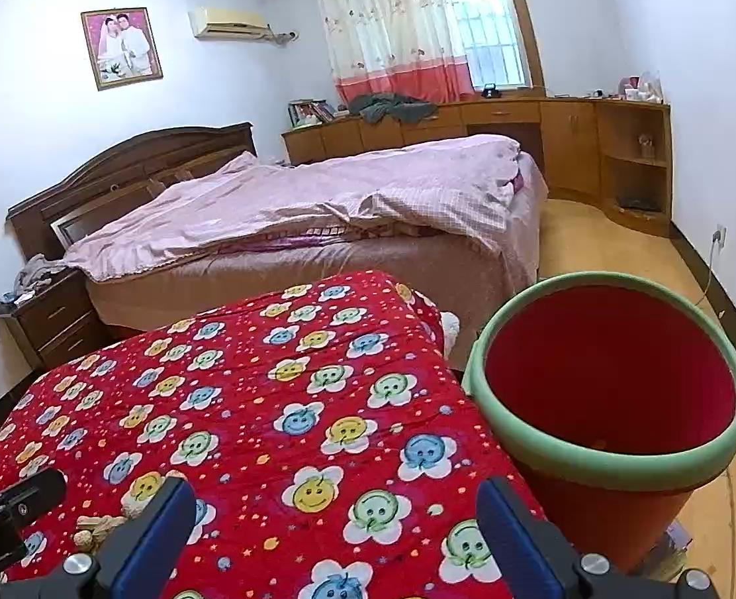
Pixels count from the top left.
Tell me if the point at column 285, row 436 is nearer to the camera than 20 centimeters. No.
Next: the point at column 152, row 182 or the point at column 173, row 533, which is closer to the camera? The point at column 173, row 533.
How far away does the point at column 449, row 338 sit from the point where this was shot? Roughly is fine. ~58 centimeters.
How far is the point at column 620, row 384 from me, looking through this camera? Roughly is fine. ~38 centimeters.
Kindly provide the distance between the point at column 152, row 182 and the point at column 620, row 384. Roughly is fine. ~267 centimeters.
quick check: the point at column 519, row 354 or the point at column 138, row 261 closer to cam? The point at column 519, row 354.
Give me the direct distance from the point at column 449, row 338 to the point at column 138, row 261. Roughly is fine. ~141 centimeters.
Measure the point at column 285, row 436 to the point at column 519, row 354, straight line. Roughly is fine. ~23 centimeters.
